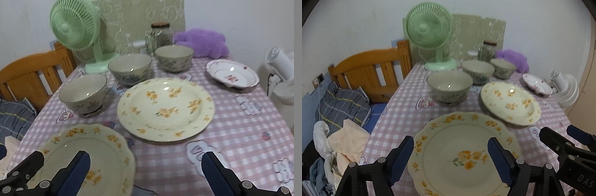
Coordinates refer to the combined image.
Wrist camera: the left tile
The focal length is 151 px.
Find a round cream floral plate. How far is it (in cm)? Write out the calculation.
Position in the image: (166, 108)
Edges: (117, 110), (214, 110)
Span in pixels = 214 - 117 = 97 px
Real span ~ 20.1 cm
Distance = focal length * real span / span in pixels = 151 * 20.1 / 97 = 31.3 cm
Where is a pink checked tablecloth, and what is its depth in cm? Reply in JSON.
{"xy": [244, 130], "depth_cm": 26.9}
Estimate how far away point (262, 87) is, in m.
0.703
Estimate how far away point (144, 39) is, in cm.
61.6
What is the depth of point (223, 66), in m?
0.449
